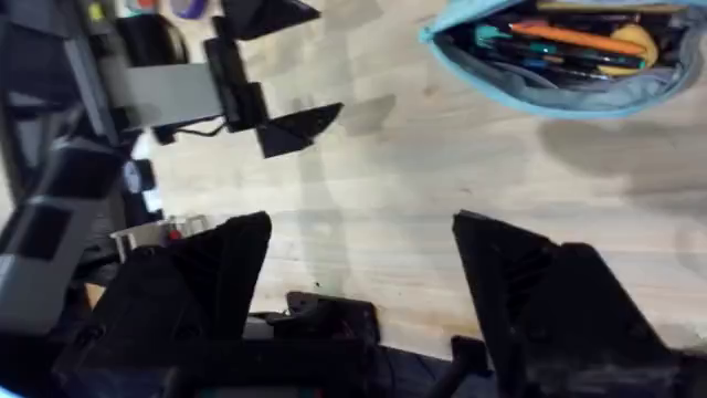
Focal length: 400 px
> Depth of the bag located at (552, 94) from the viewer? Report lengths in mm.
345 mm from the camera.
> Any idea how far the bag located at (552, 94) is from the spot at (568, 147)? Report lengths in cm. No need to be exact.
Around 9 cm.
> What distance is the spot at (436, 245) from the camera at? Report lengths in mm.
Around 532 mm.
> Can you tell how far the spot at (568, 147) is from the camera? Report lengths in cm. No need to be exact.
Depth: 41 cm.
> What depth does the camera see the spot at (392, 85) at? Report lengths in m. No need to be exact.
About 0.52 m.
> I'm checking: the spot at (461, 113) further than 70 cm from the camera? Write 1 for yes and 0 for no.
0
